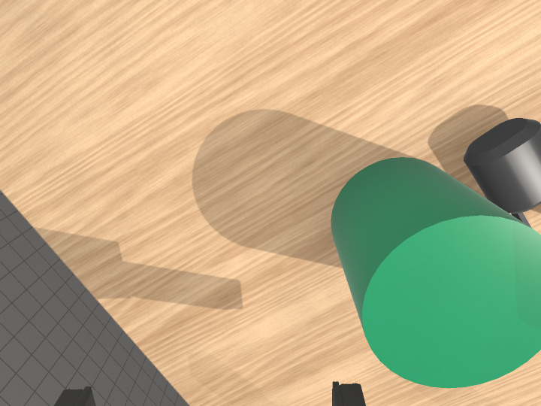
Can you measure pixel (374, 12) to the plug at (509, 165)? about 6.2 cm
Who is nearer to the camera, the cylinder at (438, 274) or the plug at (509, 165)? the cylinder
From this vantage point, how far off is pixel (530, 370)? about 16.6 cm
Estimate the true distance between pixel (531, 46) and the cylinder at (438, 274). about 8.6 cm
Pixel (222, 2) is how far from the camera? about 12.0 cm
